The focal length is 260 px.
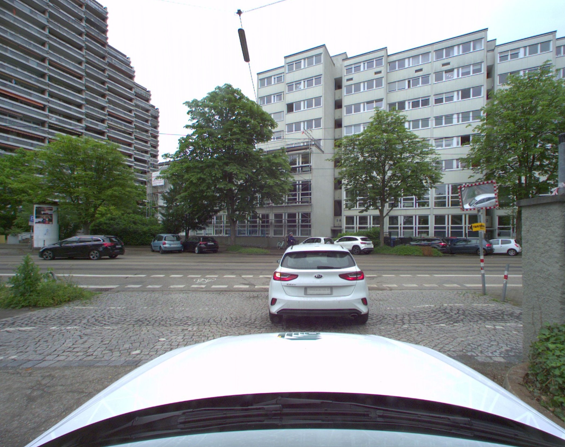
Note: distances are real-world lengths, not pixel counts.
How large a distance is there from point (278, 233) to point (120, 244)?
18.5 m

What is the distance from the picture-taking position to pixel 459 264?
13.6m

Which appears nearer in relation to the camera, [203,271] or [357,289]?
[357,289]

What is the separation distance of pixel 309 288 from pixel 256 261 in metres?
11.5

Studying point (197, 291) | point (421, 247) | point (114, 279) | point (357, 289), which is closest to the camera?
point (357, 289)

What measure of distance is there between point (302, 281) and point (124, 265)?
12.4 metres

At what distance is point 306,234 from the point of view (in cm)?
3055

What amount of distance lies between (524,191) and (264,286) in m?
25.7

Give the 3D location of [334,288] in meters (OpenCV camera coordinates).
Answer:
(0.87, 1.05, 4.19)

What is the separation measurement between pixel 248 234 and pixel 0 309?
2838 cm

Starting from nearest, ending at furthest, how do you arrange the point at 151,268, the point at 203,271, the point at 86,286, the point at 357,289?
the point at 357,289 → the point at 86,286 → the point at 203,271 → the point at 151,268

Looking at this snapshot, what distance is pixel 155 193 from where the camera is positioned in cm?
3898

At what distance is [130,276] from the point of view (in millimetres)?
10491

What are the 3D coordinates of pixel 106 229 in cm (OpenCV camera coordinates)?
(-1828, 64, 2828)

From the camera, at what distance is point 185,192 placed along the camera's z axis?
23.5 meters

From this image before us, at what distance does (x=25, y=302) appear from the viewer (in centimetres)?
611

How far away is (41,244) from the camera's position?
23105 mm

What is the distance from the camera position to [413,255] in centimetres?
2007

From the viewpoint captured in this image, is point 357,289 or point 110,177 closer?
point 357,289

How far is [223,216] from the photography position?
3629cm

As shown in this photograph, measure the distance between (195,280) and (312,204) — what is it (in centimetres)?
2210

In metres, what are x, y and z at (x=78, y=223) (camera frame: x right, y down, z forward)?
(-21.54, -0.02, 28.96)
